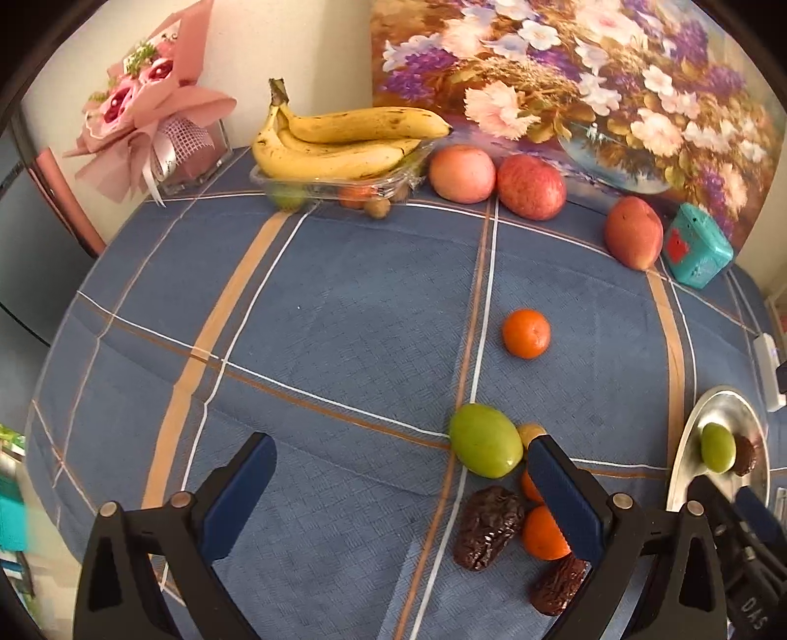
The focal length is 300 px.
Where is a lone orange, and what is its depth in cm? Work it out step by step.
Pixel: (525, 333)
Endpoints: (526, 308), (526, 360)
Apparent size = 360 − 308 = 52 px
Real size ≈ 3.6 cm
Distance from the camera = focal length × real size ÷ apparent size = 300 × 3.6 ÷ 52 = 20.8 cm
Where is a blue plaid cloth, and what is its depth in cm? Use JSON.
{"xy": [345, 315], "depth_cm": 23.2}
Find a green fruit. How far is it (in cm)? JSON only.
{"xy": [485, 447], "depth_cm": 15.7}
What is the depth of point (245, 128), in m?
0.38
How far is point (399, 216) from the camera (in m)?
0.28
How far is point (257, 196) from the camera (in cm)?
32.1
